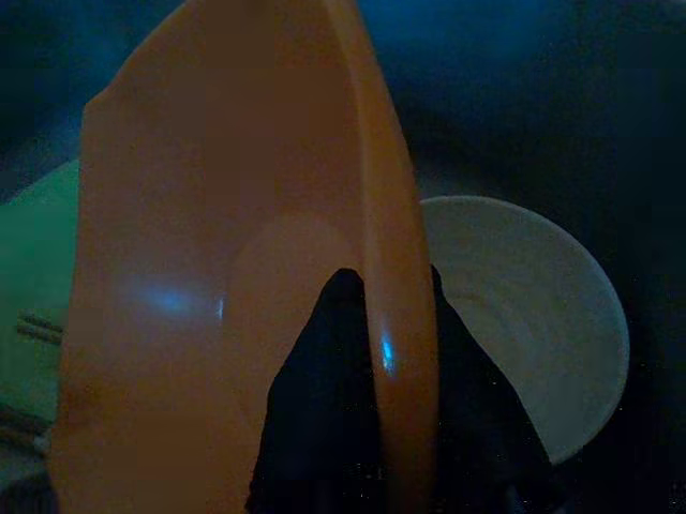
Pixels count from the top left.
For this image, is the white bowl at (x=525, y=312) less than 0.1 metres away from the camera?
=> no
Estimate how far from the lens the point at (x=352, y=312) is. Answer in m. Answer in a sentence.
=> Looking through the camera, the point at (x=352, y=312) is about 0.070 metres away.
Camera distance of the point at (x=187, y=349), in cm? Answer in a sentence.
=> Measured from the camera, the point at (x=187, y=349) is 18.8 centimetres away.
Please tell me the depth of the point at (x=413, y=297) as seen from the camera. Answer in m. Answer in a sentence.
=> The point at (x=413, y=297) appears at a camera distance of 0.063 metres.
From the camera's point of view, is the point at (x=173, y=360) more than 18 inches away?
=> no
